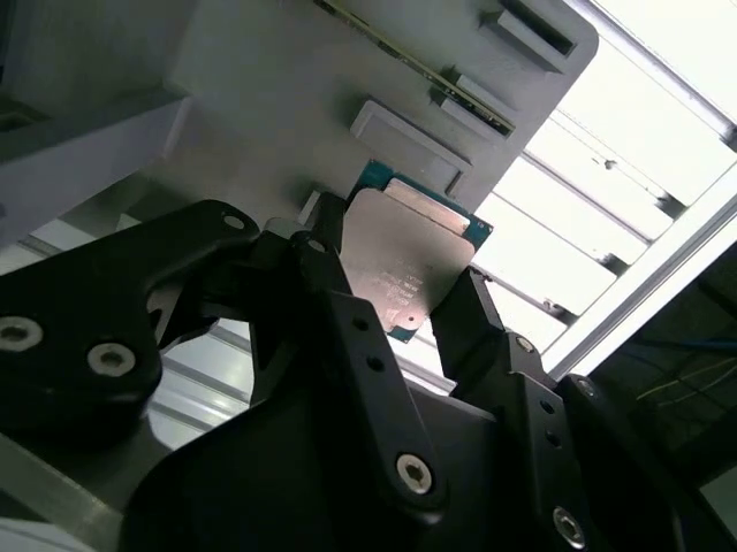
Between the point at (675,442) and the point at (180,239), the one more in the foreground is the point at (180,239).
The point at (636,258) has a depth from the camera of 0.247 metres.
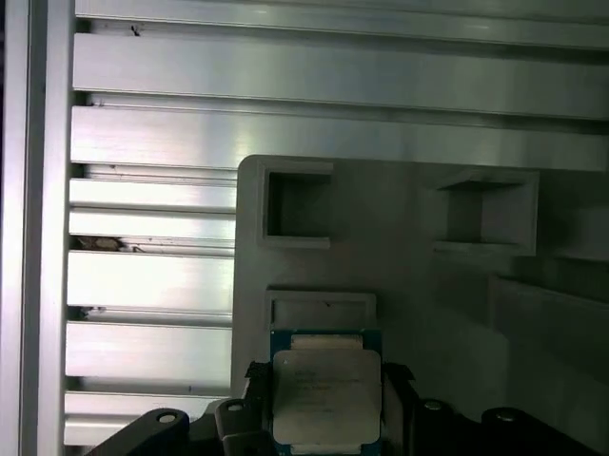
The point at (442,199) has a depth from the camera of 0.204 metres.
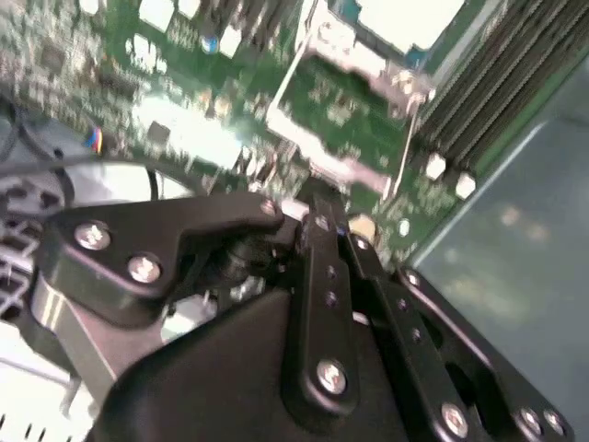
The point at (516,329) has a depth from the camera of 0.193 metres.
